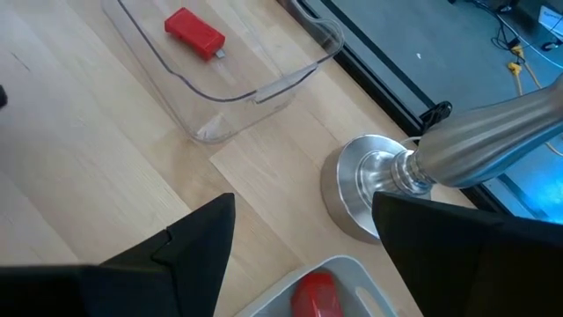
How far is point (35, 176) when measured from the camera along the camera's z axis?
0.249 meters

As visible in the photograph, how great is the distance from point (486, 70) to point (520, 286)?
2.601 meters

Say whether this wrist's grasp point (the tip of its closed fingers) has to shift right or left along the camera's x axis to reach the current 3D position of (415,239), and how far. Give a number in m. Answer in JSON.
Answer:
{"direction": "right", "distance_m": 0.027}

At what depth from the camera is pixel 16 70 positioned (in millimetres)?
275

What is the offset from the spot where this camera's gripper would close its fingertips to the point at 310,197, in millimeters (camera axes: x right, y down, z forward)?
(25, 28, 218)

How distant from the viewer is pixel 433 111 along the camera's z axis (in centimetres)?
41.5

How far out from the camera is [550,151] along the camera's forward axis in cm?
199.5

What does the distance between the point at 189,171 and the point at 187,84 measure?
0.104m

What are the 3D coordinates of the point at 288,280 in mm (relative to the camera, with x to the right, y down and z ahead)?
(8, 108, 250)

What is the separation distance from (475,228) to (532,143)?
182 millimetres

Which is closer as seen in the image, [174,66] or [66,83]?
[66,83]

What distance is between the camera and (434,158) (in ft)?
0.780

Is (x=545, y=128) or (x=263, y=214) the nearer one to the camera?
(x=545, y=128)

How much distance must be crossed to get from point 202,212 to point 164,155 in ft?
0.747

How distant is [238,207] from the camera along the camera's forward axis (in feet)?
0.975

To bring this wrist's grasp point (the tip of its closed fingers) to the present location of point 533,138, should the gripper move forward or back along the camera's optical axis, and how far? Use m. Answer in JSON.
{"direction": "forward", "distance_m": 0.079}

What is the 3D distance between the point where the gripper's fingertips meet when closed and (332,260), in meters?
0.137

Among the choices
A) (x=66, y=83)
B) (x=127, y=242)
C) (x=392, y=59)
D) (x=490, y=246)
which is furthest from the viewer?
(x=392, y=59)

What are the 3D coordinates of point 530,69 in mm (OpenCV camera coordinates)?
(2018, -702, 2278)

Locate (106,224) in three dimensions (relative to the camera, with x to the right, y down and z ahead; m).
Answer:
(-0.155, 0.061, 0.253)

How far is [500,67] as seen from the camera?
7.085ft

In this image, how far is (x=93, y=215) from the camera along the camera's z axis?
252 millimetres

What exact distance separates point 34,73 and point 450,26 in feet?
8.466

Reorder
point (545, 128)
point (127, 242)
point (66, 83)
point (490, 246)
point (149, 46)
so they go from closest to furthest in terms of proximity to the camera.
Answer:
1. point (490, 246)
2. point (545, 128)
3. point (127, 242)
4. point (66, 83)
5. point (149, 46)

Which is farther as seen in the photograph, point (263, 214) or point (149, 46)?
point (149, 46)

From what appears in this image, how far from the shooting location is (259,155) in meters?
0.326

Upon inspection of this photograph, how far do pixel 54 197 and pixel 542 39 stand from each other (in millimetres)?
3483
